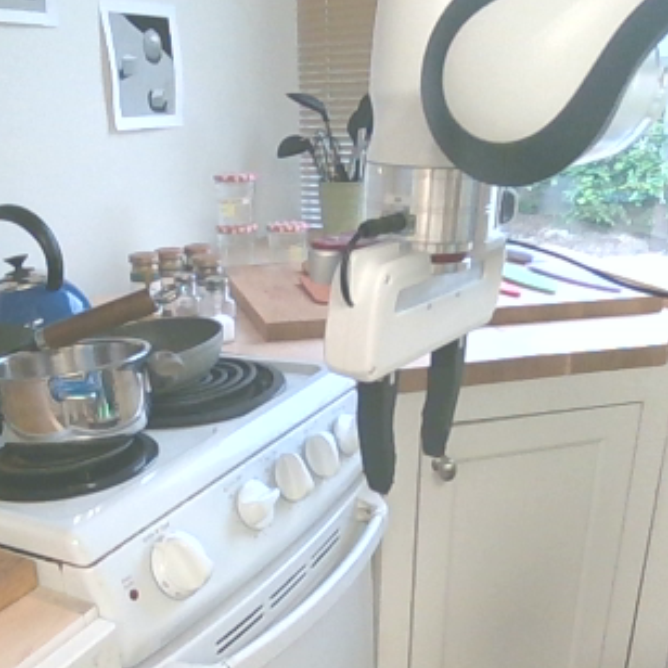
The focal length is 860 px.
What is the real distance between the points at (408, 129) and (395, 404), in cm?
17.8
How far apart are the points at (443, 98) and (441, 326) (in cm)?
20.0
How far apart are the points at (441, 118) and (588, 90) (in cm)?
7.1
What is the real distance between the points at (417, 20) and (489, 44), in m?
0.117
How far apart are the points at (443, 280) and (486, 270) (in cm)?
6.8
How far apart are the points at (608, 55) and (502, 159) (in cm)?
6.3
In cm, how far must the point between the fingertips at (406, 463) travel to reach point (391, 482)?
4.6
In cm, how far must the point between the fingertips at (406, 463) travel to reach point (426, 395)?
5.8
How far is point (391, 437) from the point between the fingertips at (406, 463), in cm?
6.4
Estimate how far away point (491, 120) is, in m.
0.415
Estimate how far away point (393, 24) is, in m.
0.514
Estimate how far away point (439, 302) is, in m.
0.591
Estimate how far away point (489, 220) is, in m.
0.561
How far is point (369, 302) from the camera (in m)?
0.521
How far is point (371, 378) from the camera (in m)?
0.574
